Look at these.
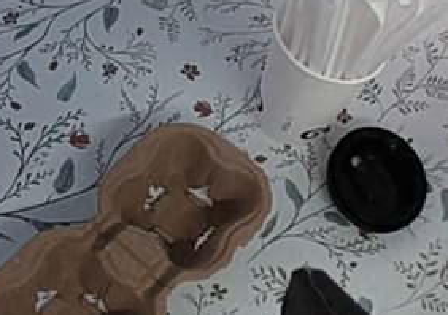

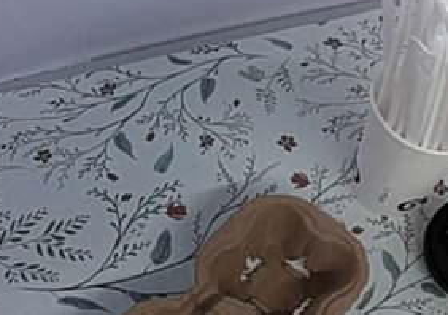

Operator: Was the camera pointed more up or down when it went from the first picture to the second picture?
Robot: up
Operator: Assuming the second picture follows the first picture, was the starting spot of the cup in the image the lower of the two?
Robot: no
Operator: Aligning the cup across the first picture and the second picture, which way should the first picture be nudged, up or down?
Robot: down
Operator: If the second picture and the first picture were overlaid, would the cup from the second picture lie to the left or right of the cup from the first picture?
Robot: right
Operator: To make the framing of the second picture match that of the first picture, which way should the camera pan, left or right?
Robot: right
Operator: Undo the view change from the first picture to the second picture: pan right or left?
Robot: right
